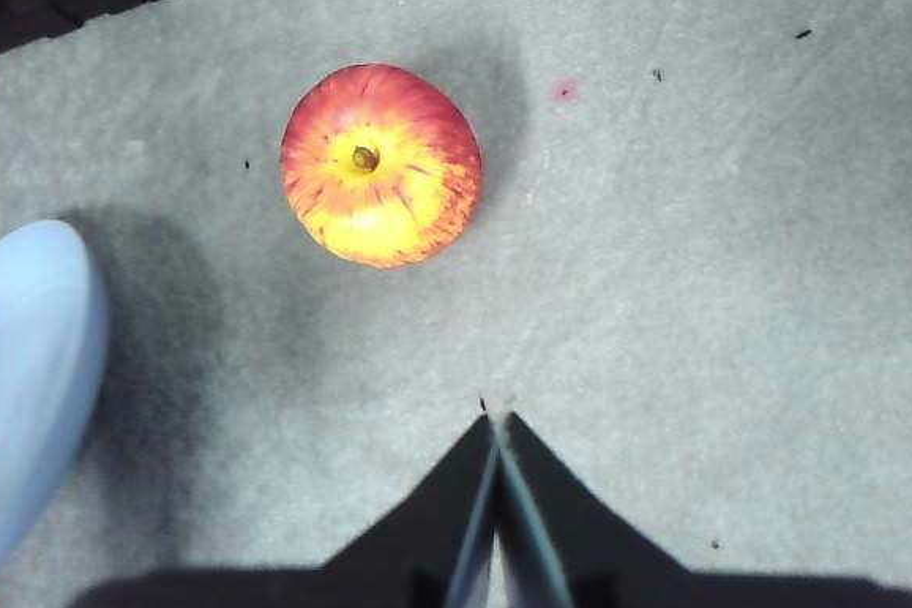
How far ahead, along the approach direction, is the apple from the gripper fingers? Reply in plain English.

The fingertips would draw even with the apple after a forward move of 5.5 in.

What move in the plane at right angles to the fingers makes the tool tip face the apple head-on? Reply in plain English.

The gripper is lined up with the apple once it moves 1.7 in left and 1.0 in up.

